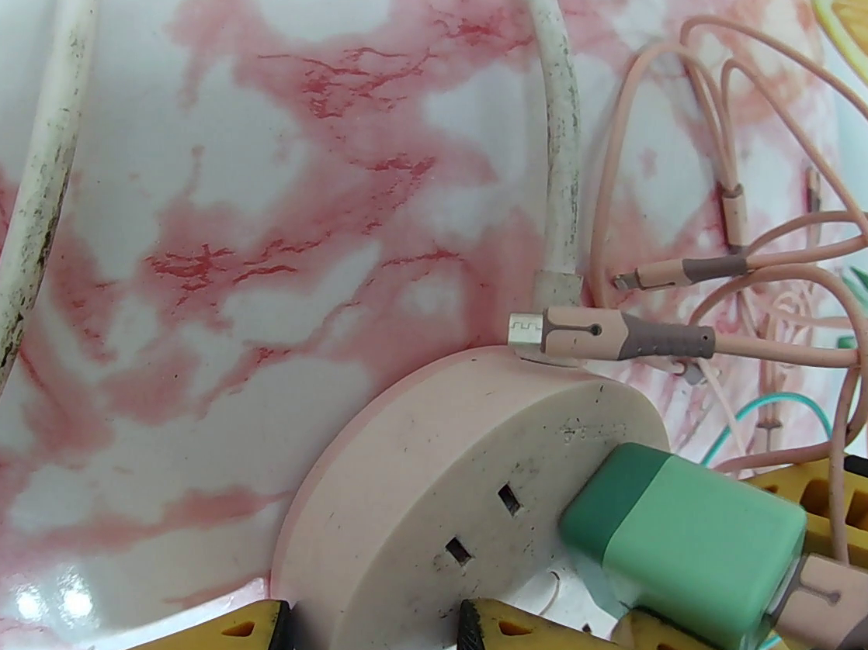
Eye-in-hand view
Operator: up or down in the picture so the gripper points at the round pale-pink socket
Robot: up
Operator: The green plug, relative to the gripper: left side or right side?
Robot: right
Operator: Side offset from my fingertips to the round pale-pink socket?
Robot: 1.5 centimeters to the right
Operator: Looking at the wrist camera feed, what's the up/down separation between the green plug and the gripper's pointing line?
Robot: 2.3 centimeters up
